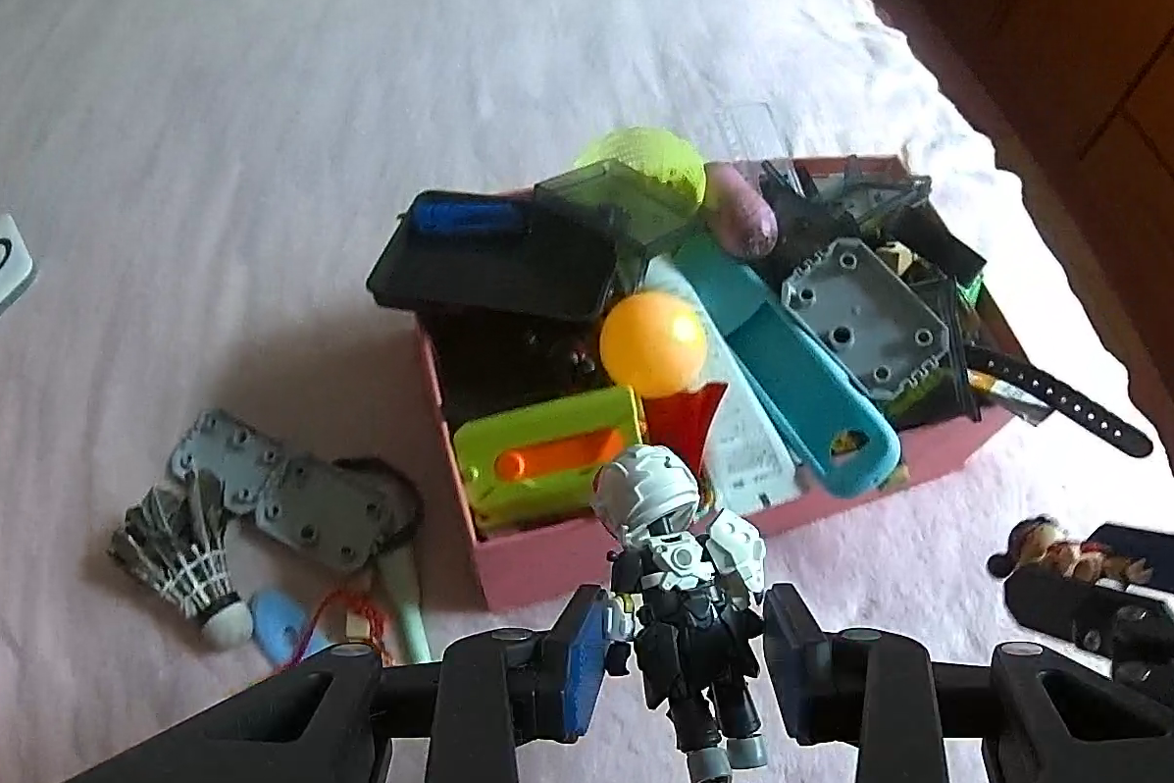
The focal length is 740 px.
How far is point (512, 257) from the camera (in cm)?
28.4
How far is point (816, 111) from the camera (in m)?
0.546
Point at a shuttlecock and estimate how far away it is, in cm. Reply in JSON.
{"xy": [170, 546], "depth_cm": 26.8}
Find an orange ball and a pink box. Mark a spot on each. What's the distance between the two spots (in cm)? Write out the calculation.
Orange ball: at (654, 338), depth ≈ 25.9 cm
Pink box: at (539, 563), depth ≈ 27.8 cm
Offset in the image plane ≈ 9.6 cm
Depth offset = 27.8 - 25.9 = 1.9 cm
Total distance = √(offset in the image plane² + depth offset²) = √(9.6² + 1.9²) = 9.8 cm
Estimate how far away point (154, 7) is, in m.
0.495
